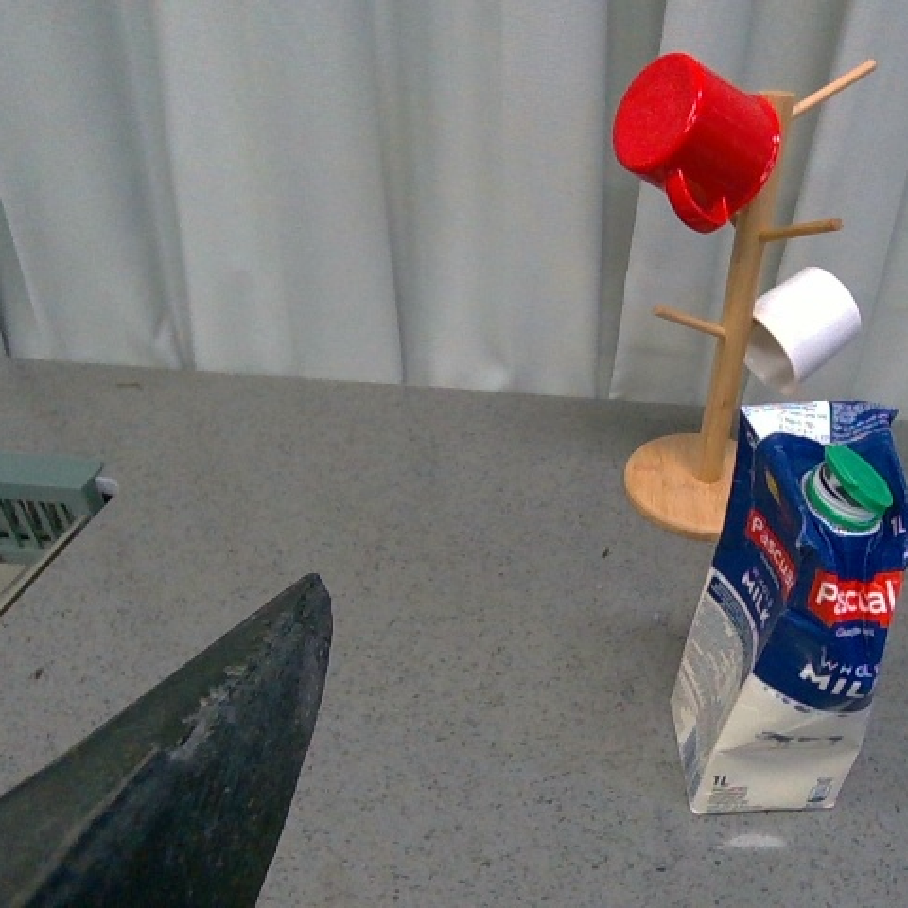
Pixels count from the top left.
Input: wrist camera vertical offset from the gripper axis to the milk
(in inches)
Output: Down 4.8 inches
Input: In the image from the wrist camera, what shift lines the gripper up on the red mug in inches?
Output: Right 2.2 inches / up 0.8 inches
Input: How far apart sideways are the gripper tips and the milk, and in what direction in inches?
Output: Right 3.0 inches
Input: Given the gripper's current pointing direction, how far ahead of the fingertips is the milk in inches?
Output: Approx. 5.5 inches
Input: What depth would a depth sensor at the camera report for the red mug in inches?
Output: Approx. 15.4 inches
